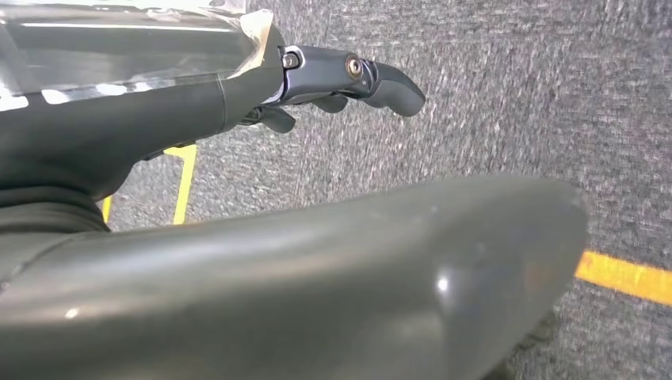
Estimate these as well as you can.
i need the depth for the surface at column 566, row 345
45.5 cm.
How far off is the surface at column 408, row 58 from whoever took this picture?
59.3 cm.
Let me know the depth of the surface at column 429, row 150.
56.5 cm.
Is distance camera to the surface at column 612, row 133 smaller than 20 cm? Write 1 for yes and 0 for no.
0
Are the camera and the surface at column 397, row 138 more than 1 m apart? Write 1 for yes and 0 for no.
0
